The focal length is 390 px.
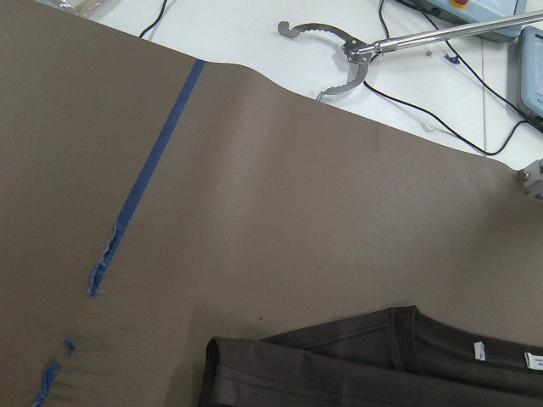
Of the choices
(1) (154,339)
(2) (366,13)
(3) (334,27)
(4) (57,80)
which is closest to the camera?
(1) (154,339)

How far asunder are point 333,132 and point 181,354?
0.834 feet

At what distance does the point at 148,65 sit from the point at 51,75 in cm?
8.9

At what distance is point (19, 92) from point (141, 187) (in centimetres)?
14.4

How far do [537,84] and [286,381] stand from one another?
0.639 meters

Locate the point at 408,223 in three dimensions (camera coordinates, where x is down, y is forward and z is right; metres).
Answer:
(0.017, 0.377, 0.130)

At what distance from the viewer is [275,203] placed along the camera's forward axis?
35.5cm

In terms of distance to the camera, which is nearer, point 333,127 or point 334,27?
point 333,127

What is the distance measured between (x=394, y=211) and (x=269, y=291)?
0.148m

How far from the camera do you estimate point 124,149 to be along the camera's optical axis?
1.137ft

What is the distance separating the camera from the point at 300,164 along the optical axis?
1.246 ft

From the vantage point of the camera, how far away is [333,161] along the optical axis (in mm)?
390

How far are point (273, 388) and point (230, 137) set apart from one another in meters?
0.221

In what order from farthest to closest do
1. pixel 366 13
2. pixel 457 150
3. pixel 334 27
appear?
pixel 366 13 → pixel 334 27 → pixel 457 150

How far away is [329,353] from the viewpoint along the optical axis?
308 millimetres

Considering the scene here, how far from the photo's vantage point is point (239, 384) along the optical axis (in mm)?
284

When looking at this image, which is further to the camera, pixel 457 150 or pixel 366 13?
pixel 366 13

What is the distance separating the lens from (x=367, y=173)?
0.393 metres

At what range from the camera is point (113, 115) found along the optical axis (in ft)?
1.179

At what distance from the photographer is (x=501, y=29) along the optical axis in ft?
2.262

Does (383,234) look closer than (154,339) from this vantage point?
No

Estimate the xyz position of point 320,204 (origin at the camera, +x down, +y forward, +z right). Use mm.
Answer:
(-1, 365, 45)

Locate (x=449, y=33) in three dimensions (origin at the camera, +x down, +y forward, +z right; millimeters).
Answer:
(-279, 636, 286)
